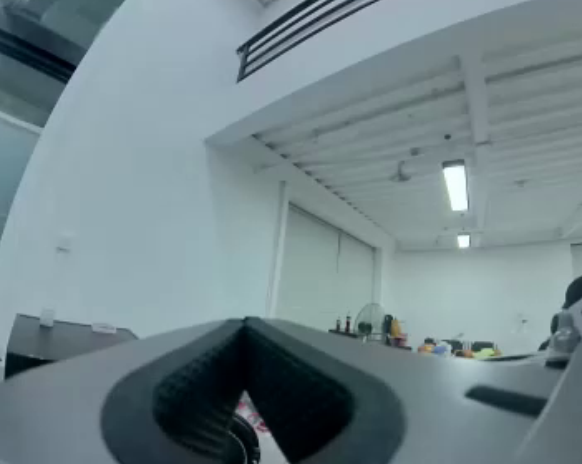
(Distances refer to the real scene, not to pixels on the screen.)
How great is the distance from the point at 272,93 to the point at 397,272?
5498 mm

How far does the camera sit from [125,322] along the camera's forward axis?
1349mm

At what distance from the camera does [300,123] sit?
2.004 metres

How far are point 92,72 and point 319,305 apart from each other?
3.590m

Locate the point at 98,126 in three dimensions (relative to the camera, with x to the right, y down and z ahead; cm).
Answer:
(-119.3, -64.8, 118.5)

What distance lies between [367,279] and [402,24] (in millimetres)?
4682

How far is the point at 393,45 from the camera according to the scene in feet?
3.193

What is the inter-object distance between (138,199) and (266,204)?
130.0 centimetres

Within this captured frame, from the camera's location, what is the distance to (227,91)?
180.5 cm

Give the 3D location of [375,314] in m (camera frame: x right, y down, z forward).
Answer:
(1.297, 1.252, 3.801)

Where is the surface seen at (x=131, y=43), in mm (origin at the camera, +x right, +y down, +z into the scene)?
(-1143, -1402, 1297)

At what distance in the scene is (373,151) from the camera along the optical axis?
231.4 cm

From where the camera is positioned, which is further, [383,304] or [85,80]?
[383,304]

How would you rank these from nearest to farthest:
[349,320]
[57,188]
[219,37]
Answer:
[57,188]
[219,37]
[349,320]

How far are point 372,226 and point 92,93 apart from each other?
4630 millimetres

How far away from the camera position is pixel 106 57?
116.2cm

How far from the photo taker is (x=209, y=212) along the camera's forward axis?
192.2 centimetres

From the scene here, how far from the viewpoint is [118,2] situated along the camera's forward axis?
1.395 metres

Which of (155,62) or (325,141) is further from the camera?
(325,141)

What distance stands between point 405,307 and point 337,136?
15.959ft

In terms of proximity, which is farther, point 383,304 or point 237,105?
point 383,304

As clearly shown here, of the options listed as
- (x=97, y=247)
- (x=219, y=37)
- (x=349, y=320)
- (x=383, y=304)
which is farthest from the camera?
(x=383, y=304)

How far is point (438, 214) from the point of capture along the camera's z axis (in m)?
3.820
